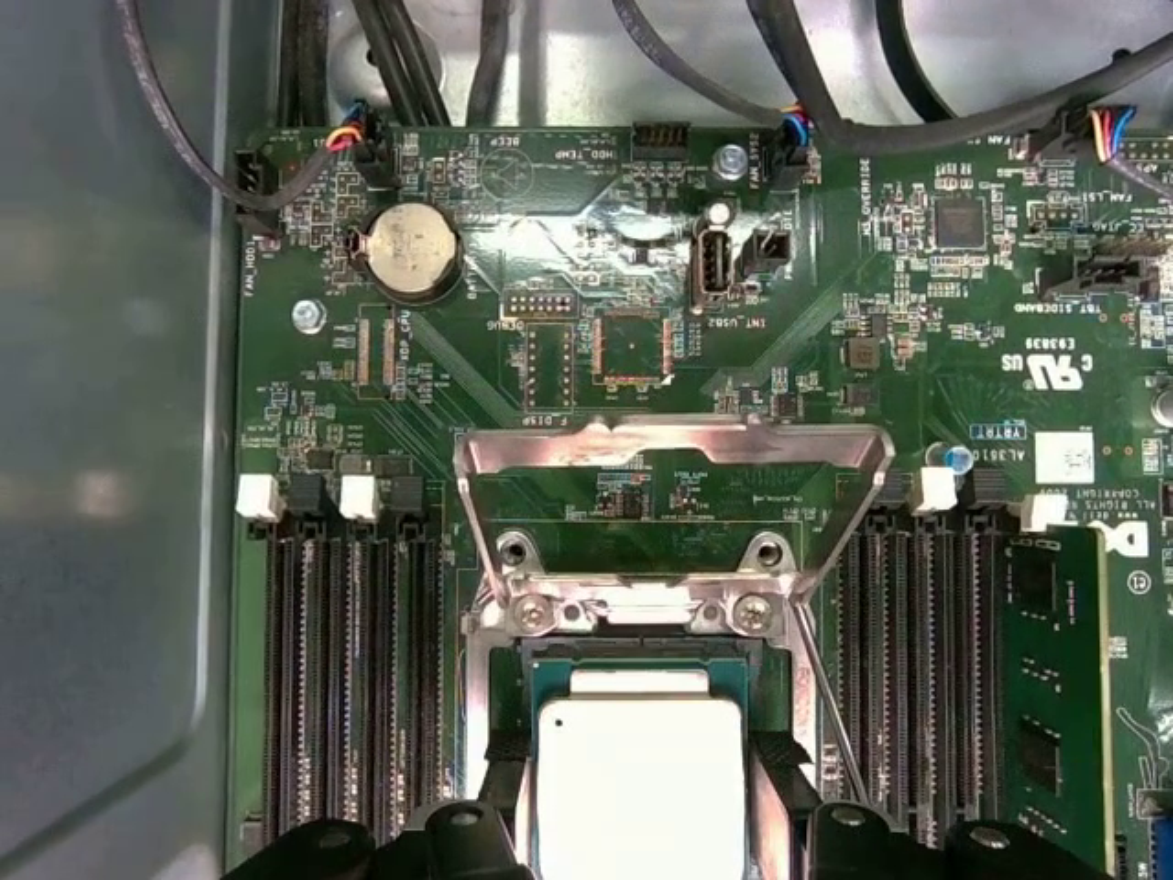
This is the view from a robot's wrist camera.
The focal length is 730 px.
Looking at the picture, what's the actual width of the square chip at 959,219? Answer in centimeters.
1.1cm
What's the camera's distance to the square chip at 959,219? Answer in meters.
0.163m
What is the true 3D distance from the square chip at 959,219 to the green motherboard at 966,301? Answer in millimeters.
19mm
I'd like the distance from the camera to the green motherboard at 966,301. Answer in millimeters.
162mm
